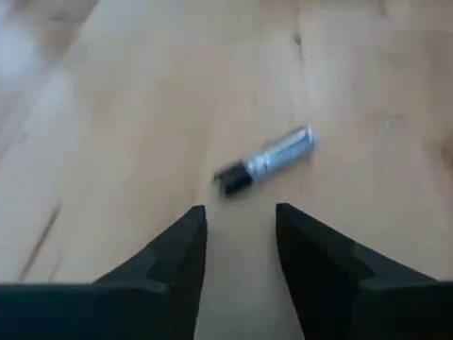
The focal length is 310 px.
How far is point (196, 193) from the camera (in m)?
0.114
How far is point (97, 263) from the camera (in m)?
0.102
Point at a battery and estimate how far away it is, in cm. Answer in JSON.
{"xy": [293, 146], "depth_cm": 11.6}
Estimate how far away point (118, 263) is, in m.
0.102
